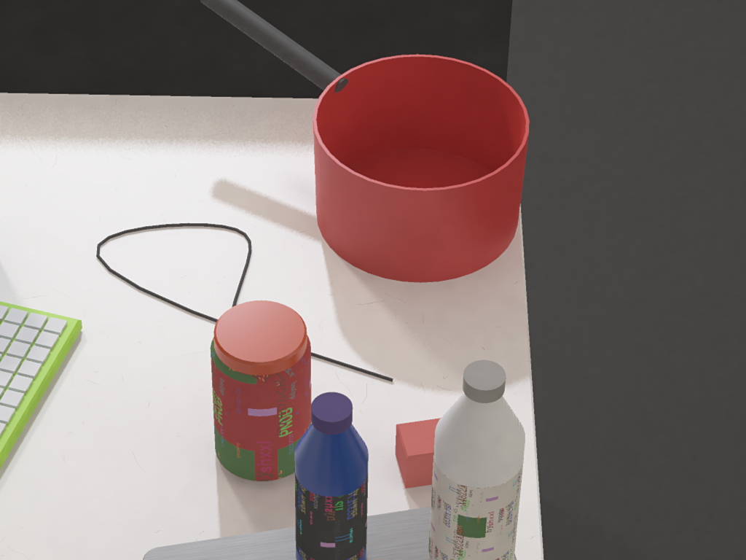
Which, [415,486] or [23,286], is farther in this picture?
[23,286]

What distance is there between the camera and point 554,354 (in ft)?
10.231

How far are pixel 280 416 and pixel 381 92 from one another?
443mm

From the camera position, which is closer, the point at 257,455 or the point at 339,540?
the point at 339,540

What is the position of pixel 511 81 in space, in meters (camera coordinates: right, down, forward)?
(0.229, -0.328, 3.583)

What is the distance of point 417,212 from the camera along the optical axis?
6.404 ft

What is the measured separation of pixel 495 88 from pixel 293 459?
17.75 inches

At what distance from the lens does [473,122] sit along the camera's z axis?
2.108 meters

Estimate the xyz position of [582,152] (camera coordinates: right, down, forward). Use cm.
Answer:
(33.3, -20.3, 345.3)

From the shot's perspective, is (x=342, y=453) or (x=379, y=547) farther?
(x=379, y=547)

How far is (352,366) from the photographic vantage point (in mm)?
1928

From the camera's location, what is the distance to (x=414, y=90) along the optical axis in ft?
6.900

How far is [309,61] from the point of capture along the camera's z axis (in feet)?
6.758

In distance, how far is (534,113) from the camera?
352.2 centimetres

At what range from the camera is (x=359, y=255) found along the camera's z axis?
6.606 feet

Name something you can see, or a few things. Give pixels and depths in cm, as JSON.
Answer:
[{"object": "bottle", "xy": [331, 484], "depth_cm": 157.5}, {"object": "pot", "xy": [409, 146], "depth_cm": 214.9}]

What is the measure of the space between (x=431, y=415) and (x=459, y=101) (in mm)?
360

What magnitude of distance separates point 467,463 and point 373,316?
0.449 meters
